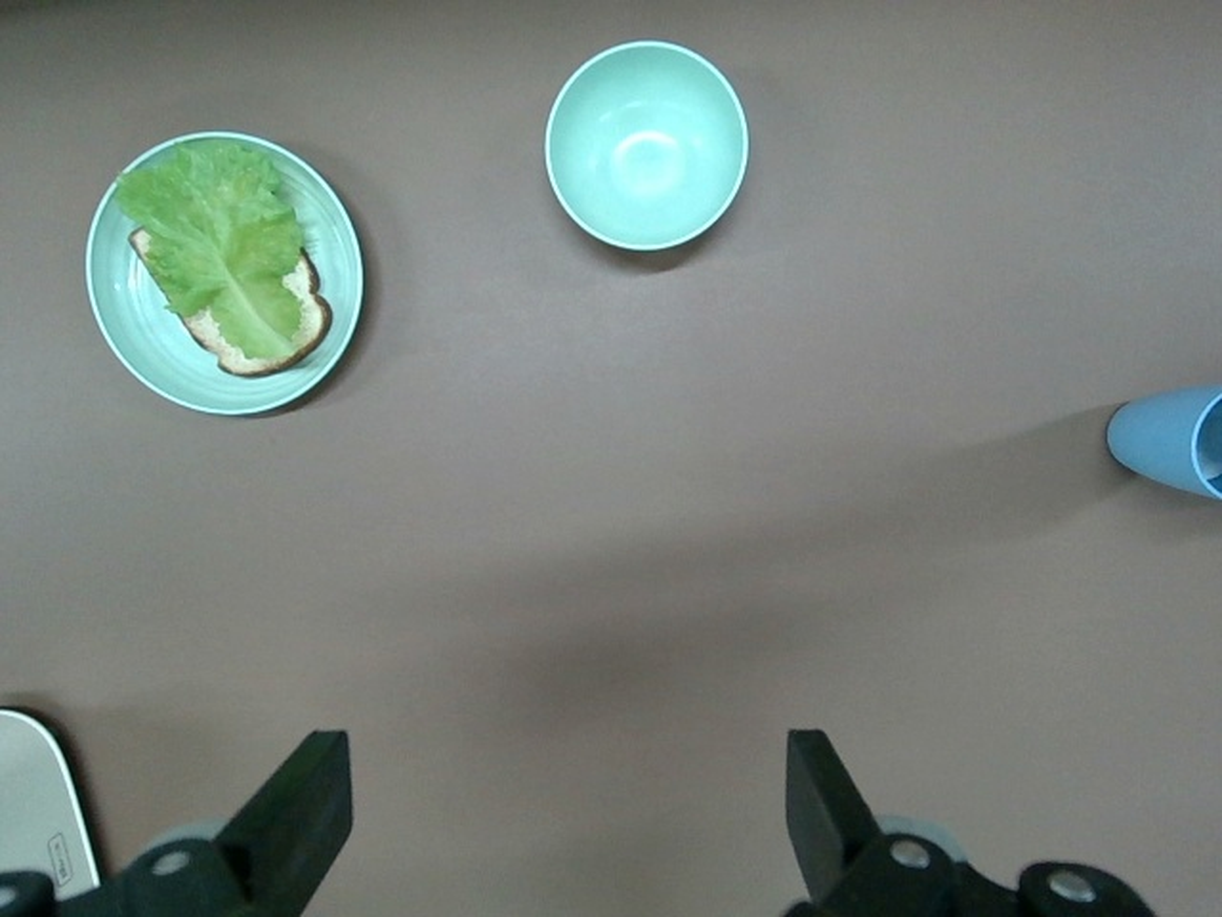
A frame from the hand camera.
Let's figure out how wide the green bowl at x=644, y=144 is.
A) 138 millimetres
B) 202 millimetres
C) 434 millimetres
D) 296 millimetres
A
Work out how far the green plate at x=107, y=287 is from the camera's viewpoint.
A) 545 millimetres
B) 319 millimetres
A
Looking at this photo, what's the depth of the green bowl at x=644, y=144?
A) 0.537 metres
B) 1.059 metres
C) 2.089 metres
A
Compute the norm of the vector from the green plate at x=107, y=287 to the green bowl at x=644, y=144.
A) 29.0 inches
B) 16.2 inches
B
